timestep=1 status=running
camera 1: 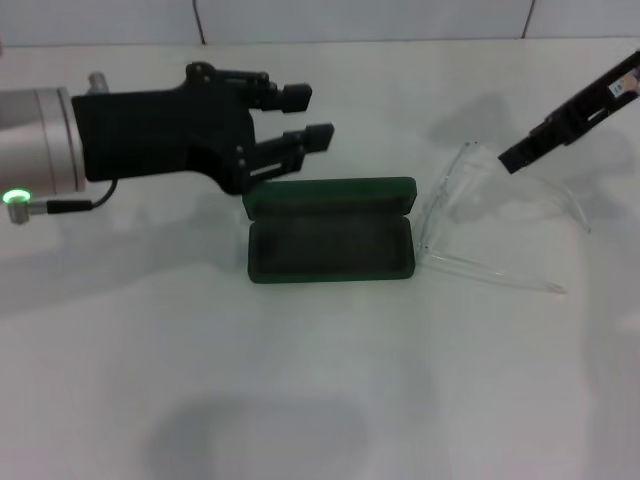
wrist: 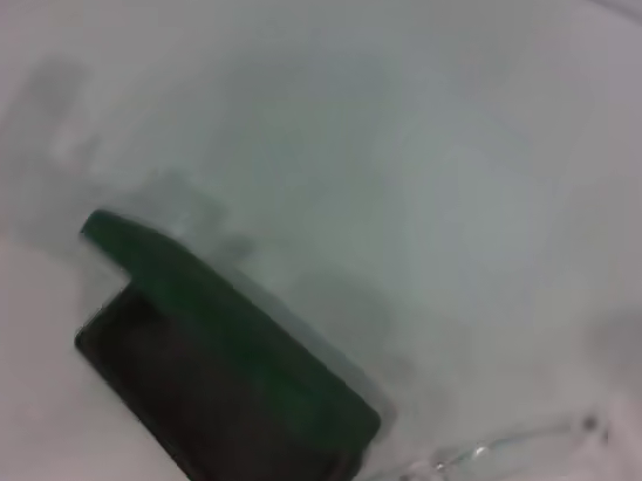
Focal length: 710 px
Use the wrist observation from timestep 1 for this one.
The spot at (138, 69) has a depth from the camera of 47.4 cm.
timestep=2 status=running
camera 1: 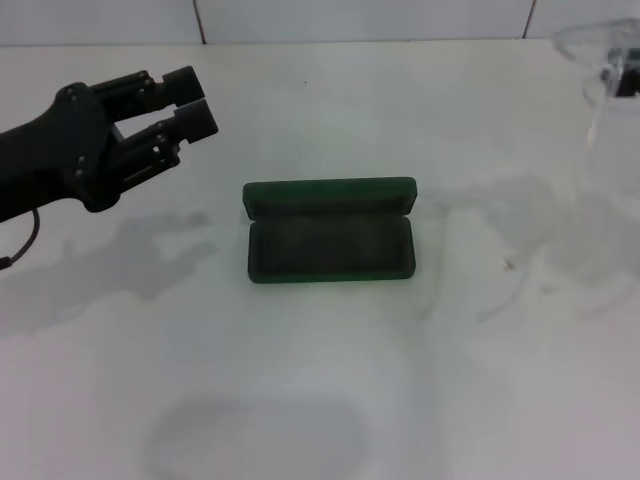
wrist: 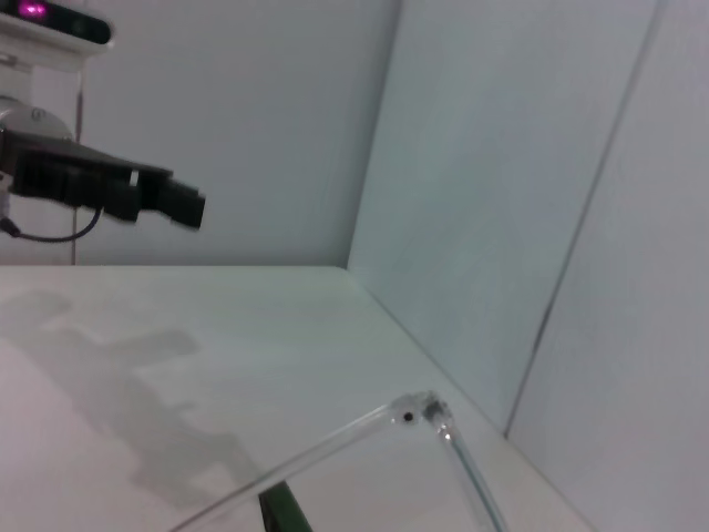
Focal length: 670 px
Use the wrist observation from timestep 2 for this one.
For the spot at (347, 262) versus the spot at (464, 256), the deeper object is the spot at (347, 262).
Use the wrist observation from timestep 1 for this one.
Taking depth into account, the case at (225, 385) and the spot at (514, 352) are 13.6 cm apart.
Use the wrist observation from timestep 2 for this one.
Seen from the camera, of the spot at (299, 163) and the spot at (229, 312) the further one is the spot at (299, 163).
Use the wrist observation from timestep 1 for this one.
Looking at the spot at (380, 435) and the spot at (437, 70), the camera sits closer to the spot at (380, 435).
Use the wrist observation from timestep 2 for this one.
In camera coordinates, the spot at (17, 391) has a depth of 57.4 cm.
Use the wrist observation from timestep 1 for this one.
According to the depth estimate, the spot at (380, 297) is 35.7 cm from the camera.
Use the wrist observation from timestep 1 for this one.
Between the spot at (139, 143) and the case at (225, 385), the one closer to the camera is the case at (225, 385).
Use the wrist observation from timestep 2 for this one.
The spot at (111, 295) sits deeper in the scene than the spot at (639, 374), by 23.2 cm.
